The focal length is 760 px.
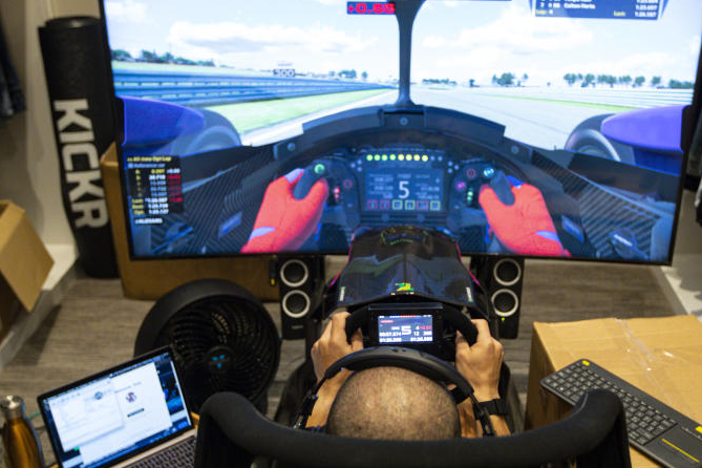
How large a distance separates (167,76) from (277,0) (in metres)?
0.38

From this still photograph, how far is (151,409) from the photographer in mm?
2102

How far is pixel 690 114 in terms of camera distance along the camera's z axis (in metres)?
2.12

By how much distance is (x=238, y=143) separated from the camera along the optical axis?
2.28 meters

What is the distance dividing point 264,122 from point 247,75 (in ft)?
0.47

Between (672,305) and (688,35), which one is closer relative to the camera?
(688,35)

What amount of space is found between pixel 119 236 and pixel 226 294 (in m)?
1.41

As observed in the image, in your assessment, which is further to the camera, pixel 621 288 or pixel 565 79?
pixel 621 288

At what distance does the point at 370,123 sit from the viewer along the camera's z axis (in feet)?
7.34

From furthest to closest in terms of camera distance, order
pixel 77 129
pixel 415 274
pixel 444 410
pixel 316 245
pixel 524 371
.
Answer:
1. pixel 77 129
2. pixel 524 371
3. pixel 316 245
4. pixel 415 274
5. pixel 444 410

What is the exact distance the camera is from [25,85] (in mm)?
3716

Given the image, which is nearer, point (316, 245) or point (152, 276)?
point (316, 245)

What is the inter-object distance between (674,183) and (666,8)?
50 cm

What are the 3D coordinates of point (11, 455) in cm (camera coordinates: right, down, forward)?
(-82, 54, 187)

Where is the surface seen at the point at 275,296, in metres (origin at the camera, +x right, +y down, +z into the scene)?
(-0.34, 0.29, 3.49)

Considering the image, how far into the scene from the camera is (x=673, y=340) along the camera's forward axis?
2013mm

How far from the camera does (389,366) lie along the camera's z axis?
52.4 inches

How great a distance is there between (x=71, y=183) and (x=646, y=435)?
284 centimetres

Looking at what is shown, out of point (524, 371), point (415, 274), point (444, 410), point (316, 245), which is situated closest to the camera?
point (444, 410)

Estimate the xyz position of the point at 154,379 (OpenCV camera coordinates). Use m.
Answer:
(-0.53, 0.40, 2.09)

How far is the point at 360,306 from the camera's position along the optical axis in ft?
6.46

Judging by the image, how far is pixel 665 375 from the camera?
188 centimetres

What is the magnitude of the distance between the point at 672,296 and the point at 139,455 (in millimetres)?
2498
